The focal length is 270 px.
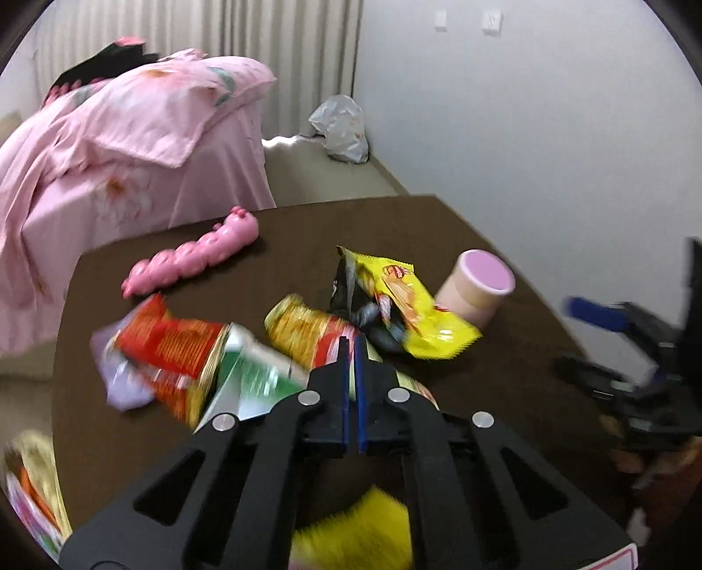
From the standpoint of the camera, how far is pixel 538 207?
1.967 feet

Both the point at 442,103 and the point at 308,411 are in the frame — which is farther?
the point at 442,103

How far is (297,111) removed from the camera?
1713mm

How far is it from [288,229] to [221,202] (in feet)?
0.385

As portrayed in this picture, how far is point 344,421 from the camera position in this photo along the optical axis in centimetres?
7.2

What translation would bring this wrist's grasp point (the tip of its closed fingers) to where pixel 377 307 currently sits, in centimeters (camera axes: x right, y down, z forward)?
(2.3, -1.5, 6.6)

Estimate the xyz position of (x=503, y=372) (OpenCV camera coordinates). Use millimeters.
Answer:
(139, 82, 201)

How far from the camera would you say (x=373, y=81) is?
1.357 metres

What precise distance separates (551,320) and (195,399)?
1.190 feet

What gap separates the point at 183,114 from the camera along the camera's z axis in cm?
20.4

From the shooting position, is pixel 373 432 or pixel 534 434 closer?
pixel 373 432

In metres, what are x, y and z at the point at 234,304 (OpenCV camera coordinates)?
(-0.093, 0.020, 0.207)

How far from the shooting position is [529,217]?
641mm

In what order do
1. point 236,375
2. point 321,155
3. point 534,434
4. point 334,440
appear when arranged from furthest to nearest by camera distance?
point 321,155, point 534,434, point 236,375, point 334,440

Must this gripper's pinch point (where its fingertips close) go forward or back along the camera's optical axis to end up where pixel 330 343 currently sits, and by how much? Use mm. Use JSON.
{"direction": "forward", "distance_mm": 31}

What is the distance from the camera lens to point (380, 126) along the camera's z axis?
1427 mm

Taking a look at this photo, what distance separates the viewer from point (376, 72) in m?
1.289

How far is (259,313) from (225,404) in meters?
0.099

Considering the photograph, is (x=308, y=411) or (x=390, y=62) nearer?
(x=308, y=411)

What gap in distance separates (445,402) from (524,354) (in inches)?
4.38

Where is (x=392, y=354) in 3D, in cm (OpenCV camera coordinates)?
(3.5, 5.7, 20.0)

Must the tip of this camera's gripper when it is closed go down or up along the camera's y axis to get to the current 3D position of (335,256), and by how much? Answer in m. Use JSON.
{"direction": "up", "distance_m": 0.058}

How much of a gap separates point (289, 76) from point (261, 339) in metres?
2.014

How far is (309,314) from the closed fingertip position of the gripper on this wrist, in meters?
0.056

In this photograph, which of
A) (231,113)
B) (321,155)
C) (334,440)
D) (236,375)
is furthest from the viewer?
(321,155)

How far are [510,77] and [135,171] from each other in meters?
0.928

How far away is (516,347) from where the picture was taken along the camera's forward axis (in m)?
0.222
